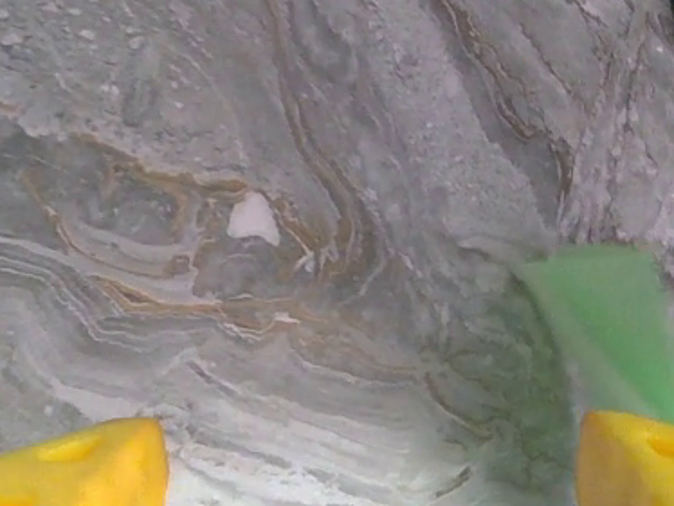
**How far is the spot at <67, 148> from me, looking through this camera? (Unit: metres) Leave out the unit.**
0.212

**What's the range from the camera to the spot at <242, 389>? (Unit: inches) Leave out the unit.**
9.8

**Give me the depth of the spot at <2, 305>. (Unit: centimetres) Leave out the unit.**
20.1

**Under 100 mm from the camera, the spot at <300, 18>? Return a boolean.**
false

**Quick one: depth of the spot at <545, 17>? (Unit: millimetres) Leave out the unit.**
375

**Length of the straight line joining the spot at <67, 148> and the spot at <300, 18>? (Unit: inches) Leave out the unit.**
4.2

